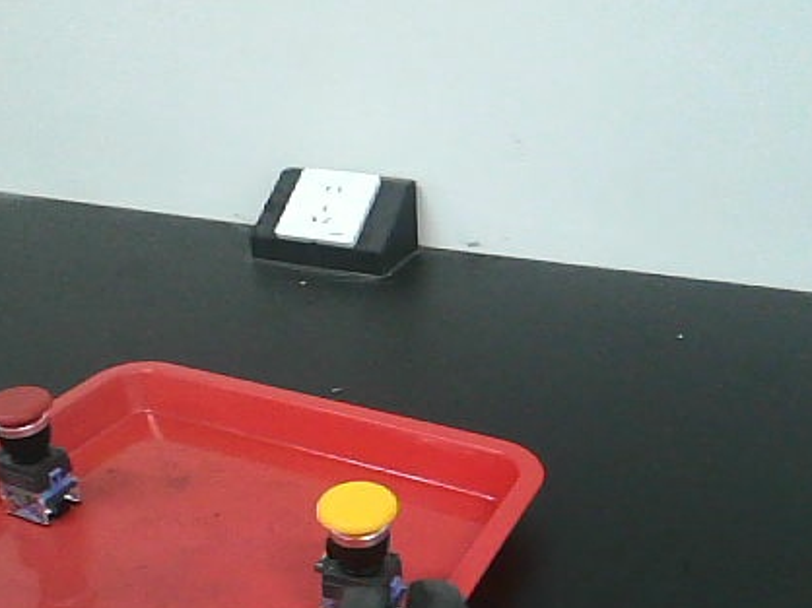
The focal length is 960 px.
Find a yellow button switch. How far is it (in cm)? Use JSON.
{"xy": [354, 509], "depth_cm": 45.3}
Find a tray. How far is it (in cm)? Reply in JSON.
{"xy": [169, 593], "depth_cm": 52.0}
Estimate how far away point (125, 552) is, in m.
0.55
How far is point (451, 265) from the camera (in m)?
0.94
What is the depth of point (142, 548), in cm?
55.4
